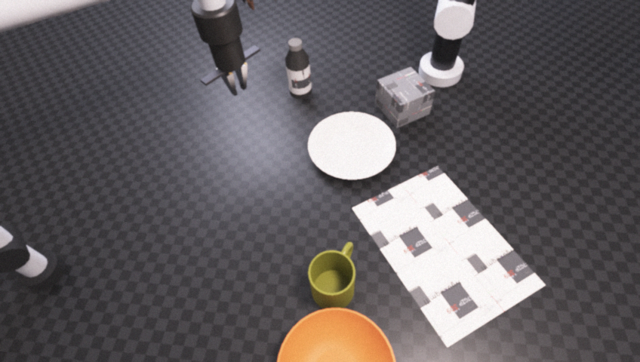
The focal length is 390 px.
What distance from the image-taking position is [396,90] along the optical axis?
860mm

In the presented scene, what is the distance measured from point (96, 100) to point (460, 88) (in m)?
0.918

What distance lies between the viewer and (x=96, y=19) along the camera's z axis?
120.6 centimetres

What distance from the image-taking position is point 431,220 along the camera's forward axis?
29.65 inches

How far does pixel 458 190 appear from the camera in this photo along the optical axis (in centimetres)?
78.9

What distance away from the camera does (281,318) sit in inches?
26.03

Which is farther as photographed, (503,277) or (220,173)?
(220,173)

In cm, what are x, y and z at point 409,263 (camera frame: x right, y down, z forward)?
(16.2, 15.0, 70.6)

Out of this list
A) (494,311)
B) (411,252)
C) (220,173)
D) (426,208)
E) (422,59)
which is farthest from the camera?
(422,59)

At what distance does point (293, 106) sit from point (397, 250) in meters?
0.435

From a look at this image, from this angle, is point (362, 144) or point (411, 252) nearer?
point (411, 252)

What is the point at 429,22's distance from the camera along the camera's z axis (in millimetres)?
1115

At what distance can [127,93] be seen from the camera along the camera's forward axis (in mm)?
1005

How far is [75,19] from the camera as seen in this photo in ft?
3.970

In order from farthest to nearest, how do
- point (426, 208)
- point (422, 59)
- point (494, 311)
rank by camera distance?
point (422, 59), point (426, 208), point (494, 311)

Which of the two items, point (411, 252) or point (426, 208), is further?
point (426, 208)

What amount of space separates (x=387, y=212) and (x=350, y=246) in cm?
14.6

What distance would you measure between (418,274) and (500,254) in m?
0.155

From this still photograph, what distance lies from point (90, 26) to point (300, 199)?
0.918 meters

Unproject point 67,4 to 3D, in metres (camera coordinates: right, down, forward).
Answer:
(-0.303, -0.211, 0.467)

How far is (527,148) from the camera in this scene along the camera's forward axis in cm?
84.0

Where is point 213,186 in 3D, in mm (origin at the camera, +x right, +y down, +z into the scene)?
(-224, 12, 824)

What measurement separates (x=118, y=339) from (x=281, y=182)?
15.96 inches
